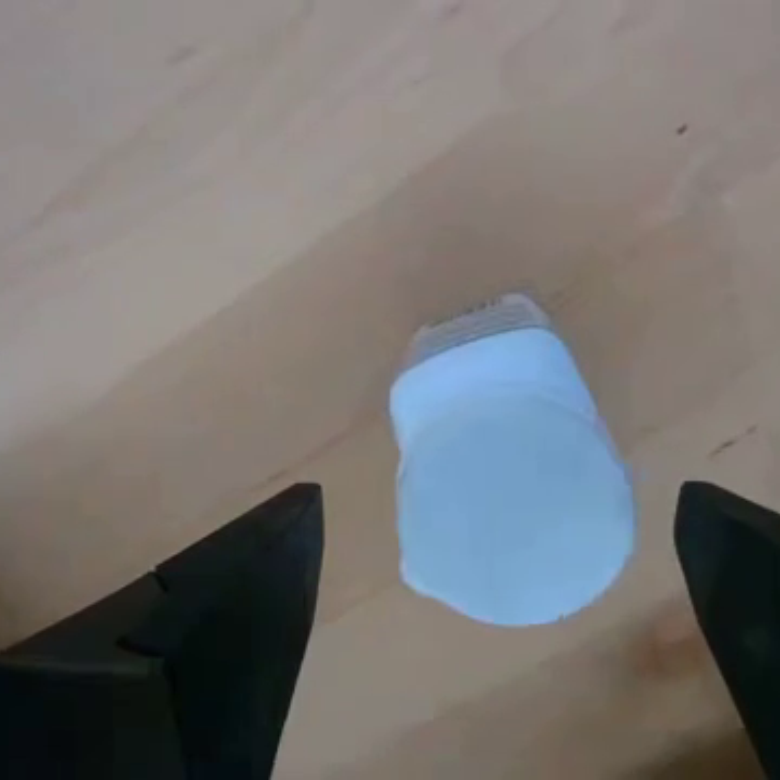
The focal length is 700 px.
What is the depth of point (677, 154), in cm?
17.5
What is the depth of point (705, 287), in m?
0.18
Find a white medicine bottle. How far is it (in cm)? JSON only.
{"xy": [510, 497], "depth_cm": 11.2}
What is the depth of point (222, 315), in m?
0.19
